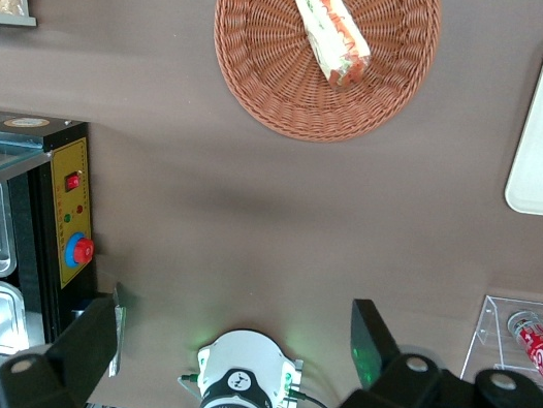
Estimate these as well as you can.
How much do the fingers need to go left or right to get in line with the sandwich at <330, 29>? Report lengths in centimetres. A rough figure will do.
With respect to the gripper tips, the lateral displacement of the sandwich at <330, 29> is 9 cm to the right.
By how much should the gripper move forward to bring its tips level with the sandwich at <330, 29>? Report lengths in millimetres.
Only counting the approach direction, the sandwich at <330, 29> is forward of the fingertip plane by 354 mm.
